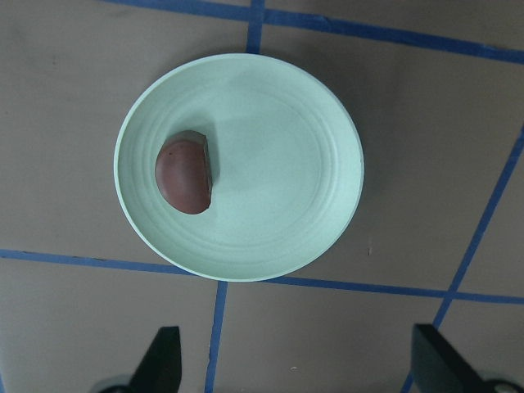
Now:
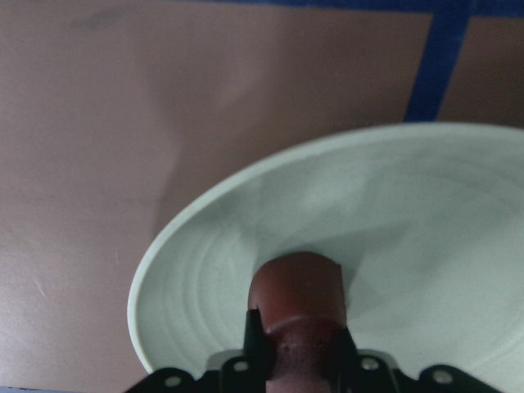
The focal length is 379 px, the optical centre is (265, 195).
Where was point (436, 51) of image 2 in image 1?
[252, 36]
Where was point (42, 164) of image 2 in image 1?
[85, 77]
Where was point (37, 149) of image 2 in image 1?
[84, 69]
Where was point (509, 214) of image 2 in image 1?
[295, 112]
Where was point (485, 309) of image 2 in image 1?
[300, 174]
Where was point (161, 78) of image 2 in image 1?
[145, 39]
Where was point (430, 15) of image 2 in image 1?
[247, 22]
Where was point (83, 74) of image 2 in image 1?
[113, 35]
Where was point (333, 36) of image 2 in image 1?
[213, 27]
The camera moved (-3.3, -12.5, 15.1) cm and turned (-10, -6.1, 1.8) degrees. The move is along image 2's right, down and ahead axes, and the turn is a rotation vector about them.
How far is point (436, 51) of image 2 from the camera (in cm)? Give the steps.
Match in image 1: (252, 36)
Lens distortion: small
Corrected for the turn = (252, 36) rotated by (10, 6.1, -1.8) degrees = (287, -49)
Parallax in x = 287 - 436 = -149 px
Pixels from centre = 287 - 265 = 22 px
Depth = (focal length * move right - pixels from centre * move ahead) / parallax = (379 * (-3.3) - 22 * 15.1) / (-149) = (-1250.7 - 332.2) / (-149) = -1582.9 / (-149) = 10.6 cm
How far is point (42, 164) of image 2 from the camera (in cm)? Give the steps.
Match in image 1: (85, 77)
Lens distortion: small
Corrected for the turn = (85, 77) rotated by (10, 6.1, -1.8) degrees = (117, 12)
Parallax in y = 12 - 164 = -152 px
Pixels from centre = 12 - 195 = -183 px
Depth = (focal length * move down - pixels from centre * move ahead) / parallax = (379 * (-12.5) - (-183) * 15.1) / (-152) = (-4737.5 - (-2763.3)) / (-152) = -1974.2 / (-152) = 13.0 cm
